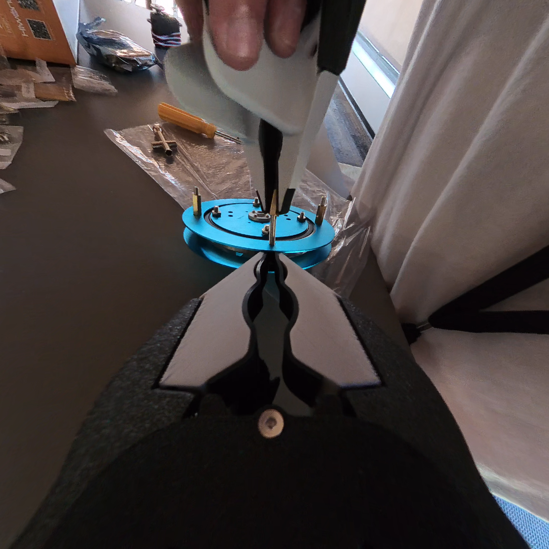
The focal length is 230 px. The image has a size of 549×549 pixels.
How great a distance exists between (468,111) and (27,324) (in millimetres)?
321

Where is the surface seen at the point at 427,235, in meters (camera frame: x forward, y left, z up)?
(0.186, -0.123, 0.032)

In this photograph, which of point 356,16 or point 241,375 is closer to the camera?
point 241,375

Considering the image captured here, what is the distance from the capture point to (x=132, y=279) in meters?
0.174

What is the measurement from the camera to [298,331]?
0.262 feet

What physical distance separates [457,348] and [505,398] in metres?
0.039

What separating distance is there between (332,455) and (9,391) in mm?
176

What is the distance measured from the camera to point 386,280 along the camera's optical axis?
242 millimetres

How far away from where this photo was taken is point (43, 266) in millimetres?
162

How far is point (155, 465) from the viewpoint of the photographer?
0.045 metres

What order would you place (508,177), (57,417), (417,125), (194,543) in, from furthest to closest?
1. (417,125)
2. (508,177)
3. (57,417)
4. (194,543)

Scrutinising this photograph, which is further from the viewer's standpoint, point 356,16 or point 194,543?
point 356,16

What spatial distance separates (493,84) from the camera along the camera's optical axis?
0.481 ft

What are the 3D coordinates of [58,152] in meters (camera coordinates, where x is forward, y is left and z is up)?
(0.220, 0.206, 0.117)

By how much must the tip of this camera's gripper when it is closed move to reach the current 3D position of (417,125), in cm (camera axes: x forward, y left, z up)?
(4.2, -12.1, 11.1)

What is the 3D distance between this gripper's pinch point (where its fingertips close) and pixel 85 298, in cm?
13.4

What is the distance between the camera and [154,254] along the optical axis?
18.9cm

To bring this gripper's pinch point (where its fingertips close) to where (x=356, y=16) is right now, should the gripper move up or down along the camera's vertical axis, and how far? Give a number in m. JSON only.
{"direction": "up", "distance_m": 0.086}

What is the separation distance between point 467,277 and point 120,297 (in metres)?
0.254

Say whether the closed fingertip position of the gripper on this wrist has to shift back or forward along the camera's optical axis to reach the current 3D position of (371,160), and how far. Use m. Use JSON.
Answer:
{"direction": "forward", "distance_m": 0.099}

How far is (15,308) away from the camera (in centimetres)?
14.5

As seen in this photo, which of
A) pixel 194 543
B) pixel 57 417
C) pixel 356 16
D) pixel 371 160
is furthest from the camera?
pixel 371 160

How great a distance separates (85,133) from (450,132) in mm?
338

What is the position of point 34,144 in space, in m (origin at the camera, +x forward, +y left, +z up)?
(0.217, 0.227, 0.123)

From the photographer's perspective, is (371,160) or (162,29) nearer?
(371,160)

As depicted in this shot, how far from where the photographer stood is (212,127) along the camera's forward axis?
28.5cm

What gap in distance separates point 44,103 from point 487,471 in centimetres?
53.1
